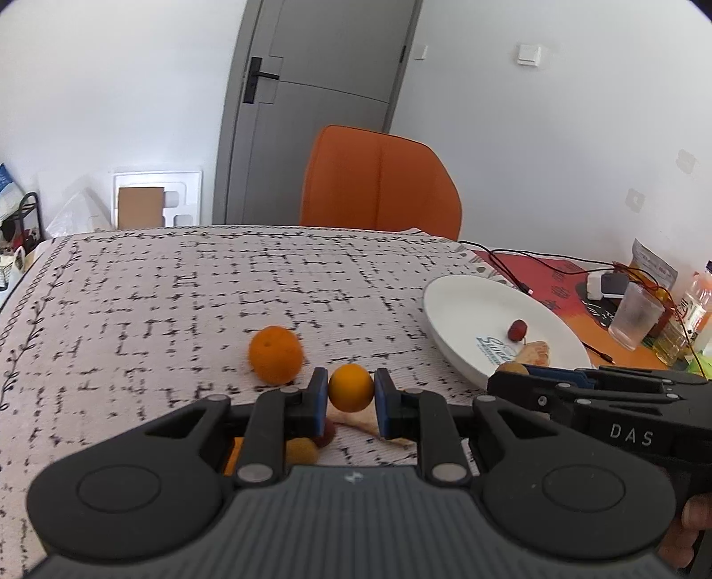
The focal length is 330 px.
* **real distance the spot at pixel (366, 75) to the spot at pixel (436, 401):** 1.79 meters
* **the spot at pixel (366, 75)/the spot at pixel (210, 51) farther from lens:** the spot at pixel (366, 75)
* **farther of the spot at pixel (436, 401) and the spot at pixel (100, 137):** the spot at pixel (100, 137)
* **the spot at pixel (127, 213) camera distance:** 1.29 meters
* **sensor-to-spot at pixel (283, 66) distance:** 1.27 meters
